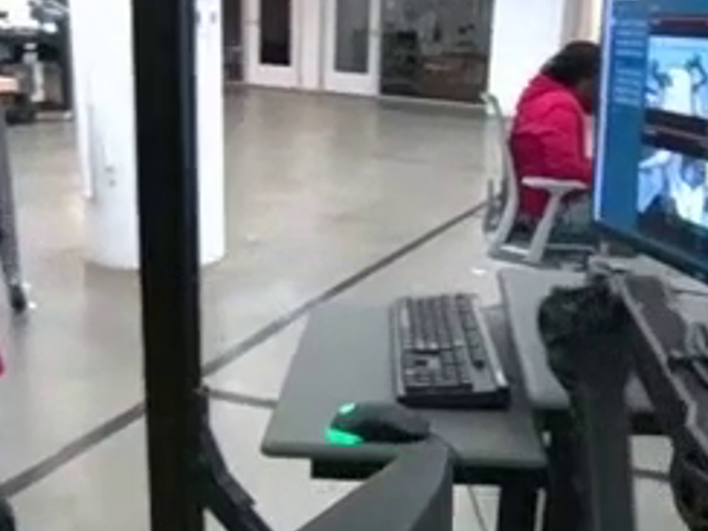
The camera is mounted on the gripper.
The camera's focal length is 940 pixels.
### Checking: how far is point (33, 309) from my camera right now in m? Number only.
4.14

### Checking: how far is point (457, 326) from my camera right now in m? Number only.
1.50

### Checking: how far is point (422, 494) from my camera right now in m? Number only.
0.09

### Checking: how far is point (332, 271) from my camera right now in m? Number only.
4.70

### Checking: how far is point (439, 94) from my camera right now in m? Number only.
6.01

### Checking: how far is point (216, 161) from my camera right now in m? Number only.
4.78

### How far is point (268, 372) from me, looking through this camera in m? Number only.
3.54

